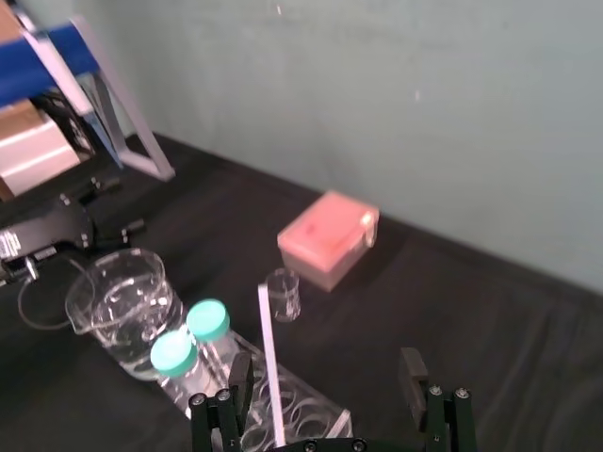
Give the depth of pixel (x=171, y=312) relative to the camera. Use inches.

roughly 14.9 in

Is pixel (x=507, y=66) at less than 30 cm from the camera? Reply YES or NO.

NO

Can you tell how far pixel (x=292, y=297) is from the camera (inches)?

roughly 16.5 in

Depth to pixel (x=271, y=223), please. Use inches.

roughly 22.8 in

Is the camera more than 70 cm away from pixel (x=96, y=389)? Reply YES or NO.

NO

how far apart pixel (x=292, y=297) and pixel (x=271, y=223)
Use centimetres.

roughly 18.5 cm

